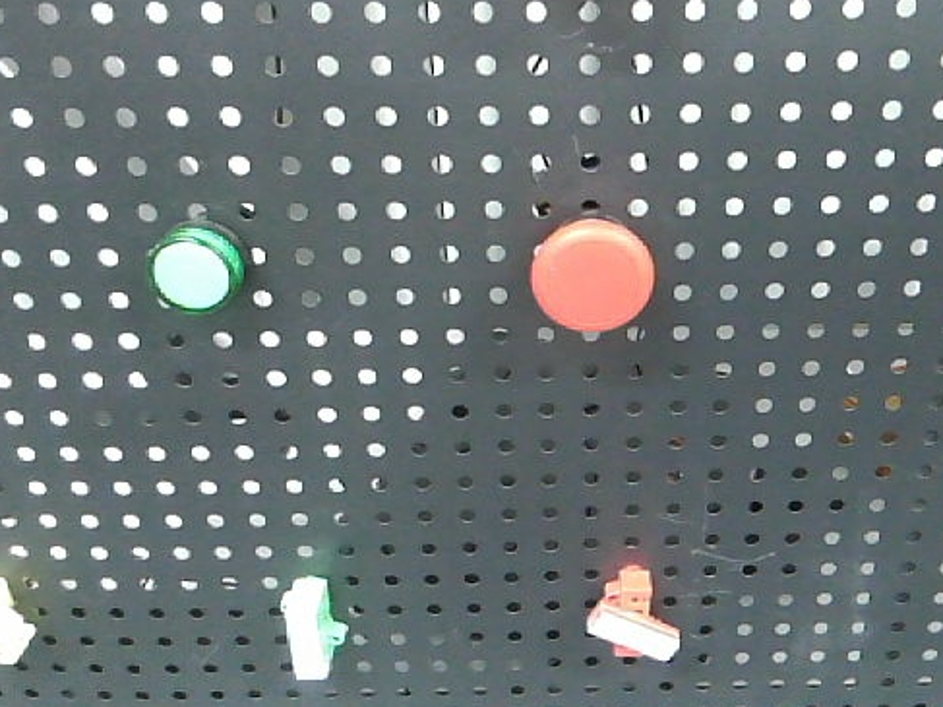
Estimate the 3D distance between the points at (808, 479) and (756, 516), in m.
0.025
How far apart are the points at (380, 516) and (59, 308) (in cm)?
13.4
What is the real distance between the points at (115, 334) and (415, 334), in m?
0.104
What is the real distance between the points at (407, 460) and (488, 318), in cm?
6.6
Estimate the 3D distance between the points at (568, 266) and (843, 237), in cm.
9.4
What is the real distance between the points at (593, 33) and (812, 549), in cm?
22.1
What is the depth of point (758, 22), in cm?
28.7
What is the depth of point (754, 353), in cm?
33.6
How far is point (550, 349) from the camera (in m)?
0.336
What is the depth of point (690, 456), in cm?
35.7
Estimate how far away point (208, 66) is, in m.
0.290
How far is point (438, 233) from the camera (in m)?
0.314
